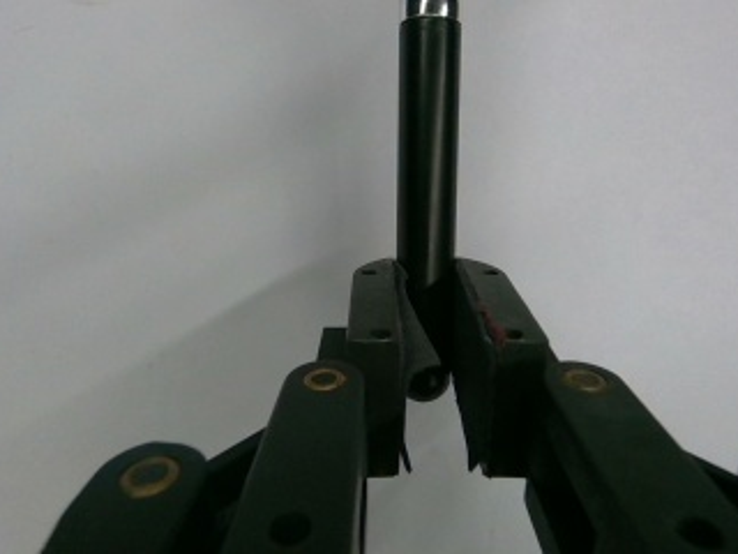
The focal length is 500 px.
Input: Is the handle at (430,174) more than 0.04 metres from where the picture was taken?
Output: yes
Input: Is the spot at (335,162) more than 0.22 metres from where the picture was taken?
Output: no
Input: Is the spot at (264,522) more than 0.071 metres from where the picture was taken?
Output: no
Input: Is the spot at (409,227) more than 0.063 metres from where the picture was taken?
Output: yes
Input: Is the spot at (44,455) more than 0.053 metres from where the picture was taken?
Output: yes
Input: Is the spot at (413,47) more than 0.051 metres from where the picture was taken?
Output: yes
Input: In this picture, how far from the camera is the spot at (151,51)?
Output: approximately 0.135 metres
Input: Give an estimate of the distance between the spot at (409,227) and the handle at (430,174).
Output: approximately 0.010 metres
